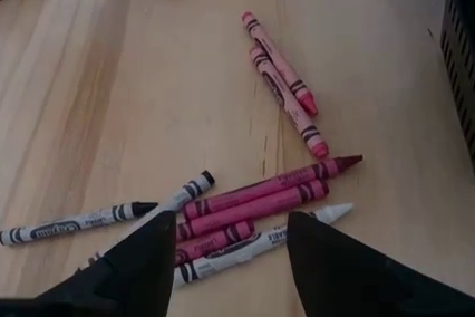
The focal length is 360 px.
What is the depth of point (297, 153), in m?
0.190
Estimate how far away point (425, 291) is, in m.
0.061
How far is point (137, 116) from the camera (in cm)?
22.8
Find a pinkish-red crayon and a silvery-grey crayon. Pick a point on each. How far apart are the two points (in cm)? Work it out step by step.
Pinkish-red crayon: at (325, 170), depth ≈ 17.5 cm
Silvery-grey crayon: at (124, 212), depth ≈ 18.9 cm
Offset across the image ≈ 10.3 cm
Depth offset = 18.9 − 17.5 = 1.4 cm
Straight-line distance = √(offset across the image² + depth offset²) = √(10.3² + 1.4²) = 10.4 cm
